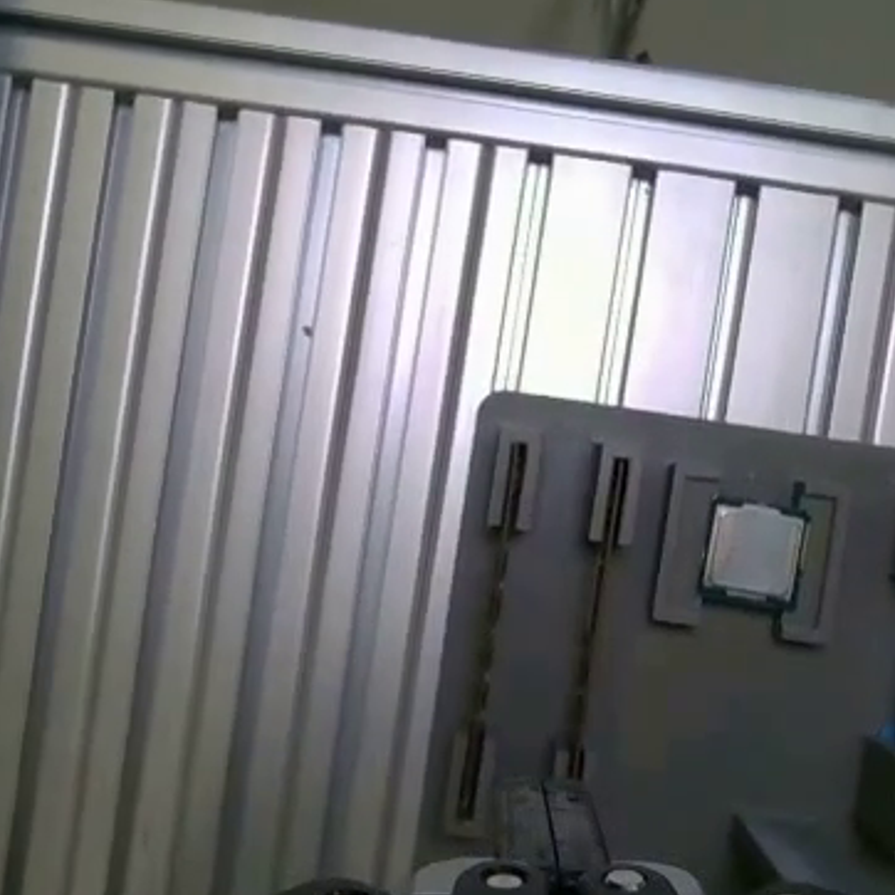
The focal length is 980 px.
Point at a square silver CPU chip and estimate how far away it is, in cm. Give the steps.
Position in the image: (752, 542)
Edges: (746, 602), (760, 506)
Span in the image = √((760 − 746)² + (602 − 506)²) = 97 px
Physical span ≈ 3.4 cm
Depth = focal length × physical span ÷ span in the image = 980 × 3.4 ÷ 97 = 34.4 cm
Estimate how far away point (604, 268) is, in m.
0.367
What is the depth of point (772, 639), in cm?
36.1
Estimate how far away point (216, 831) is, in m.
0.371
